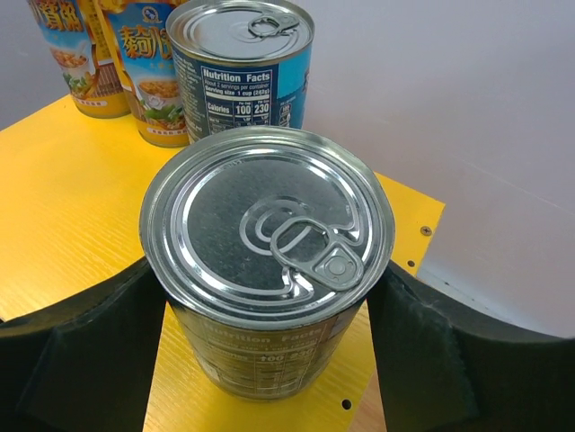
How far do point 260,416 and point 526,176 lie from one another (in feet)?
1.433

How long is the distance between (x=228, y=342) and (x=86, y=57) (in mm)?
266

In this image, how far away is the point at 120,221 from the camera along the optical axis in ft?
0.808

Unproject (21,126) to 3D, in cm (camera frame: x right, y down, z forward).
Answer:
(-22.8, -7.5, 29.8)

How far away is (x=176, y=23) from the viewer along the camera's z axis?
0.197 m

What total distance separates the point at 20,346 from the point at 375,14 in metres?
0.485

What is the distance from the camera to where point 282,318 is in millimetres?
97

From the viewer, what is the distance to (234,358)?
0.117 metres

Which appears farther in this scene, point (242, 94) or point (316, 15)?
point (316, 15)

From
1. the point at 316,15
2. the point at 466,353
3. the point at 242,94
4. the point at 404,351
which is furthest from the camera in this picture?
the point at 316,15

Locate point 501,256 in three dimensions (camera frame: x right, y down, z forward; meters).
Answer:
(0.332, 0.066, 0.530)

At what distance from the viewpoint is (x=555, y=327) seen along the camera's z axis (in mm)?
548

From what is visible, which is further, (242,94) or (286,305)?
(242,94)

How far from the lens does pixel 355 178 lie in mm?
130

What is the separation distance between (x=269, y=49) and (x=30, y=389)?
0.182m

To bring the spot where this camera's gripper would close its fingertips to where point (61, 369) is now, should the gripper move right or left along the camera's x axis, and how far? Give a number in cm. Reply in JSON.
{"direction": "left", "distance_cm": 4.1}

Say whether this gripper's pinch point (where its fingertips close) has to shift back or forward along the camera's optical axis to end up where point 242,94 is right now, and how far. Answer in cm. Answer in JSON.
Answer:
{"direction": "forward", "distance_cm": 4.2}

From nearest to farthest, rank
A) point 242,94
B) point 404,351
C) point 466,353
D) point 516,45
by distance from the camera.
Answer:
1. point 466,353
2. point 404,351
3. point 242,94
4. point 516,45

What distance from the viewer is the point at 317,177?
0.428ft

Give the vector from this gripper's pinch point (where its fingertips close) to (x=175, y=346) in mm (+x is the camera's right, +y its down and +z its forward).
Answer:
(-56, 56, 48)

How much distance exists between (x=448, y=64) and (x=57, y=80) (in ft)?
2.286

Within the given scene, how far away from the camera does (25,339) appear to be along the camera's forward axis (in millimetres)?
63

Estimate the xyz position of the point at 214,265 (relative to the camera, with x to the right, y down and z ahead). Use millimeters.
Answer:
(-21, 16, 106)

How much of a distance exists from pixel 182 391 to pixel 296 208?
128 mm

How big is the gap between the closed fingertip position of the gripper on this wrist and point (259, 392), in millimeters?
58

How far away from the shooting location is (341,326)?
0.113m

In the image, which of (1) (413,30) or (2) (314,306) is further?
(1) (413,30)
